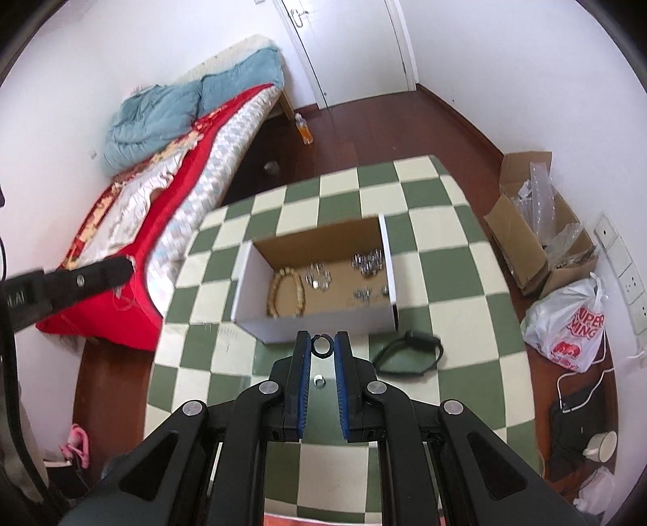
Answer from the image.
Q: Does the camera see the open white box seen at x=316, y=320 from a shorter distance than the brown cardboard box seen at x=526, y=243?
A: Yep.
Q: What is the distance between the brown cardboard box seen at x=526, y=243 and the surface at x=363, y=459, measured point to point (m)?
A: Approximately 0.693 m.
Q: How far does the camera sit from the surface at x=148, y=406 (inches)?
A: Approximately 12.4 in.
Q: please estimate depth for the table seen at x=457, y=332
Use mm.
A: Approximately 250 mm.
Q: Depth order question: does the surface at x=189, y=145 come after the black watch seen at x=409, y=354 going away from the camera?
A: Yep.
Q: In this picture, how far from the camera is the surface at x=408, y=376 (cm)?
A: Approximately 23.9 cm.
